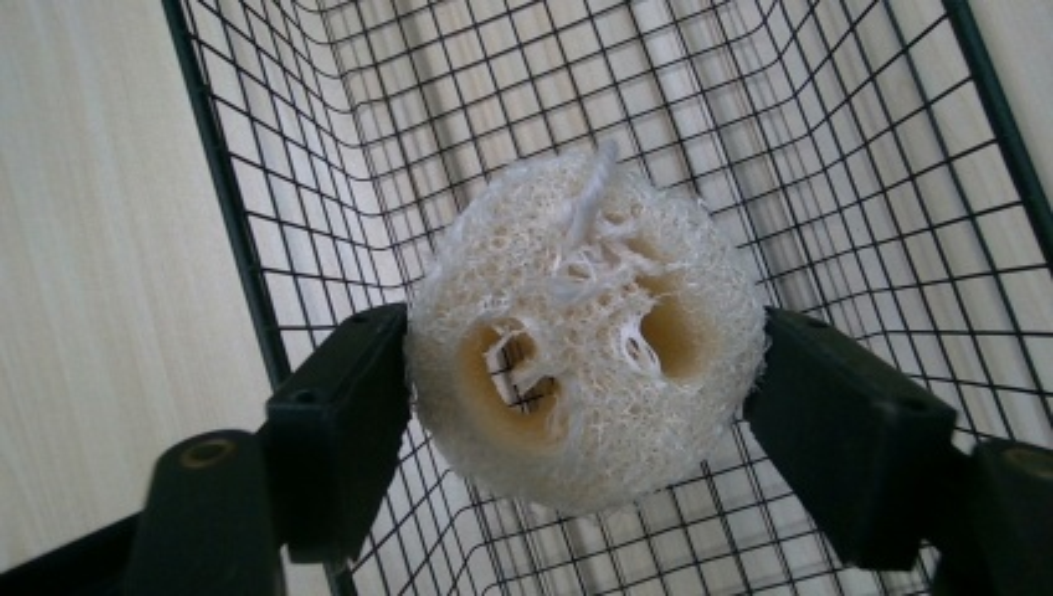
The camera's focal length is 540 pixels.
The real width of the round white loofah sponge is roughly 2in.
The depth of the round white loofah sponge is 3in.
